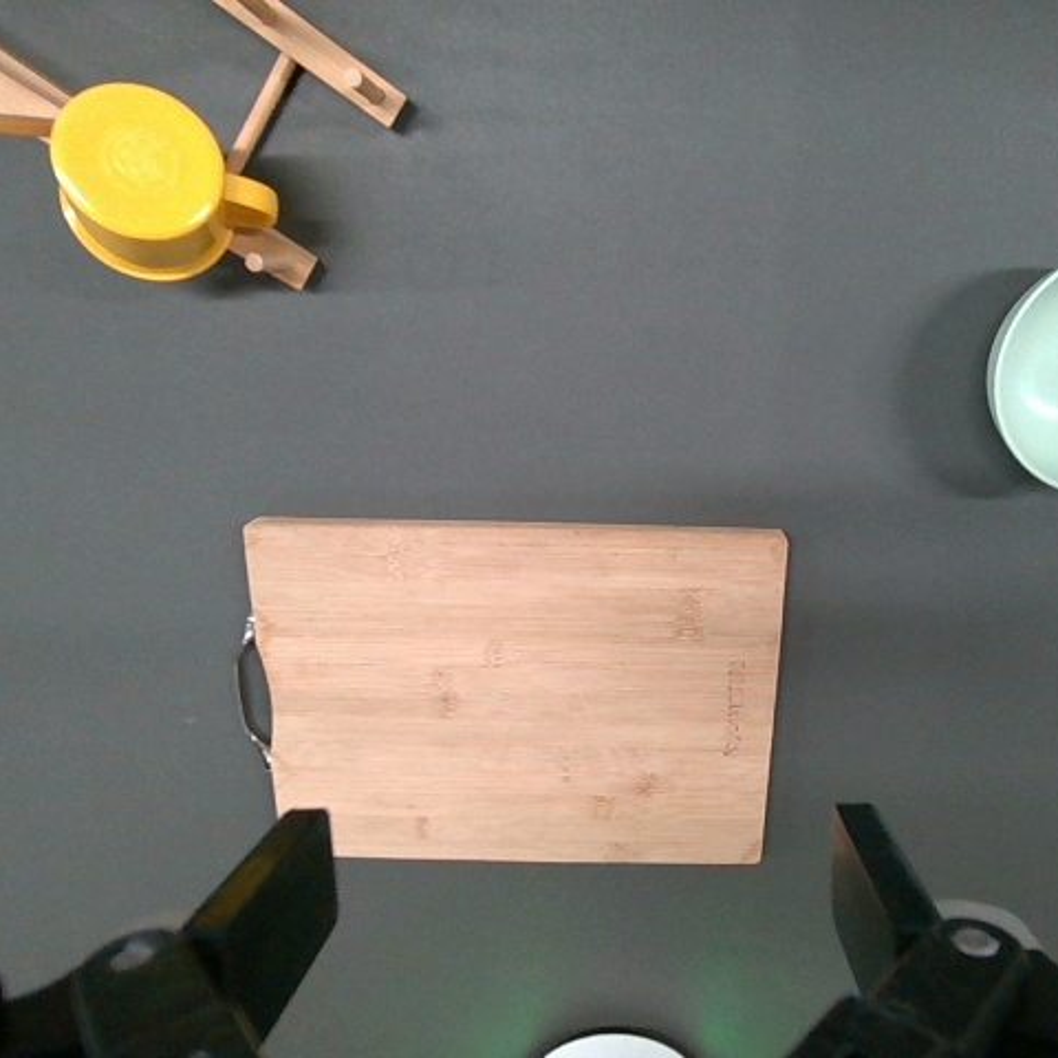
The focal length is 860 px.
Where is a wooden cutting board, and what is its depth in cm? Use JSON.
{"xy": [497, 688], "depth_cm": 54.7}
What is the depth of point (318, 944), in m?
0.14
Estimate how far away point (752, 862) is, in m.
0.60
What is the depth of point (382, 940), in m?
0.62
